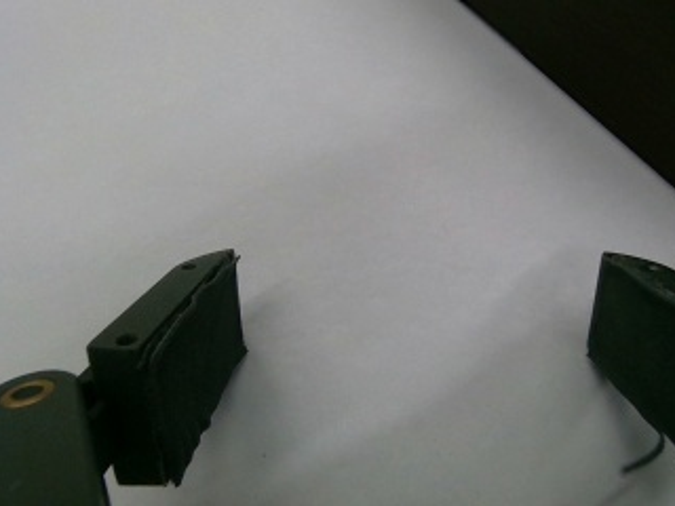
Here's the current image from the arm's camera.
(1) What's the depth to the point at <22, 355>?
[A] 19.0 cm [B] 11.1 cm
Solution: B
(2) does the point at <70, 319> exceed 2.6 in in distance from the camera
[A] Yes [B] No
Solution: A
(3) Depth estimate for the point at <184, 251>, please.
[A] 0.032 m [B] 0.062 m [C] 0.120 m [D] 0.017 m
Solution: C
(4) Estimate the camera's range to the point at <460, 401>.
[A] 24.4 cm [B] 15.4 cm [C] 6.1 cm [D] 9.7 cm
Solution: D
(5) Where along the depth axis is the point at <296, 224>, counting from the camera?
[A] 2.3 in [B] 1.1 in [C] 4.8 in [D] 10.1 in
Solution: C
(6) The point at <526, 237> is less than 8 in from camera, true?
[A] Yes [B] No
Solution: A
